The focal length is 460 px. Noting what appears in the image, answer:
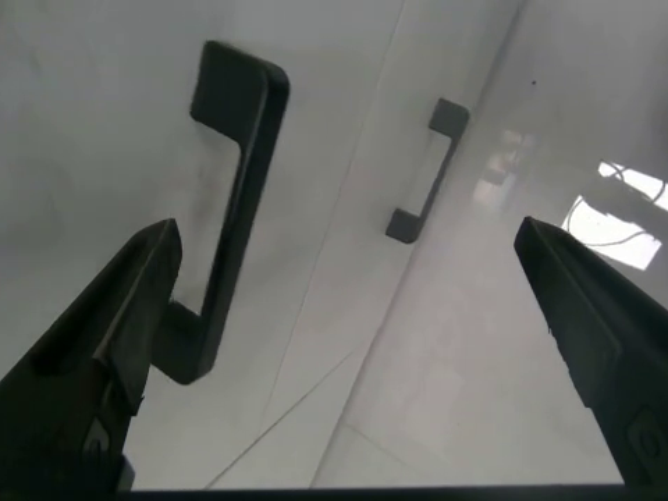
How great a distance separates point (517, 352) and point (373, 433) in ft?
0.737

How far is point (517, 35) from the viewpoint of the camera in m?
0.449

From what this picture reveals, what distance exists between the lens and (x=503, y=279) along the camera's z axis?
496 mm

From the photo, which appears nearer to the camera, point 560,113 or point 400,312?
point 560,113

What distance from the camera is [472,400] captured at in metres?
0.536

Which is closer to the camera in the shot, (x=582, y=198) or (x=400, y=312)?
(x=582, y=198)

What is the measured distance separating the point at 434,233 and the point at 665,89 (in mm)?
243

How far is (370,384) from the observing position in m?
0.601

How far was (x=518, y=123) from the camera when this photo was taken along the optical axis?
18.15 inches

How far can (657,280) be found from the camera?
43.0 centimetres

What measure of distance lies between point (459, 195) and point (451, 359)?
0.192 metres

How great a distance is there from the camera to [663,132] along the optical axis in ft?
1.341

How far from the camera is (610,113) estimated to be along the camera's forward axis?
0.424 metres

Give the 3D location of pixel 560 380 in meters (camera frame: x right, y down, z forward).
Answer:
(0.239, 0.138, 0.486)

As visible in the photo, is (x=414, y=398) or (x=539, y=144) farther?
(x=414, y=398)

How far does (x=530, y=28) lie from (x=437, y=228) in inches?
8.51

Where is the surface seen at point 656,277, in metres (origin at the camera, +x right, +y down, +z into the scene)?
(0.299, 0.025, 0.430)

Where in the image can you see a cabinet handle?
(242,215)
